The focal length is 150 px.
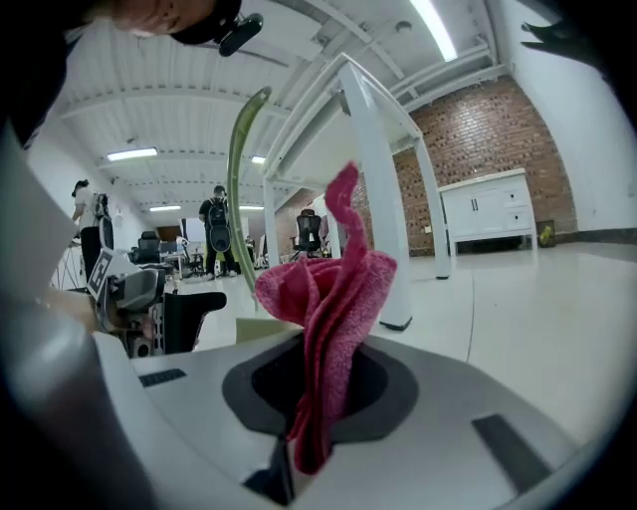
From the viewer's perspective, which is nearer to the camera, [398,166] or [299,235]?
[398,166]

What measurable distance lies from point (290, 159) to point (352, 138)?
1.033 feet

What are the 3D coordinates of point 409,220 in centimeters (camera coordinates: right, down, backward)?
(133.5, -52.8, -210.2)

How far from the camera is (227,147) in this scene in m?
2.659

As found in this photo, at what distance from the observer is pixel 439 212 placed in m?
0.542

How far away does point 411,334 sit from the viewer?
0.762 ft

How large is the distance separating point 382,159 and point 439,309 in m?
0.360

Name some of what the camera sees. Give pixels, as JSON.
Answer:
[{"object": "cloth", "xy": [329, 299]}]

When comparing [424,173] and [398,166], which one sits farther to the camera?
[398,166]

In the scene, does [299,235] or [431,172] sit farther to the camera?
[299,235]

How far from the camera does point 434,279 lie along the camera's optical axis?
576 mm

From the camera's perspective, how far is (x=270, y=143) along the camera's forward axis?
287.0 cm

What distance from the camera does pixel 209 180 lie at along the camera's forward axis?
367.3cm

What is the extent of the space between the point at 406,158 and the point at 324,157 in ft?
6.972

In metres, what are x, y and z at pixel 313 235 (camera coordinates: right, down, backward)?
(-0.189, -0.371, -2.870)

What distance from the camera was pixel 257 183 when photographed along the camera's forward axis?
4.503 m

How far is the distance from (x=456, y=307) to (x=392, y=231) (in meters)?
0.261

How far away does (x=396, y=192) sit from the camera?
26.1cm
